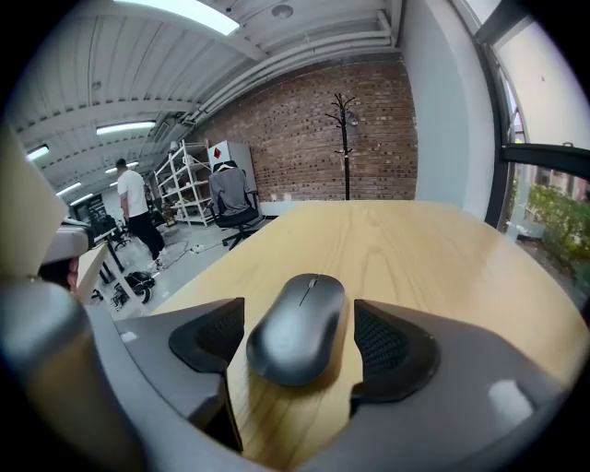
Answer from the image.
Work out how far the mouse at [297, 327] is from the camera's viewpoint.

2.9 inches.

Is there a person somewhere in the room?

Yes, on the left.

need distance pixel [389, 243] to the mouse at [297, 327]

8.0 inches.

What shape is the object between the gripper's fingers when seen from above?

It is an elongated oval with rounded ends.

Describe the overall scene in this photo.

A gripper reaches over a light wooden tabletop, with a dark computer mouse between its two fingers. Behind it is a workspace with a brick wall, a coat stand, an office chair and white shelving. A person in a white top stands on the left, and a window on the right shows greenery outside.

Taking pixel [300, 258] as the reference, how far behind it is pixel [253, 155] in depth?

83.8 inches.

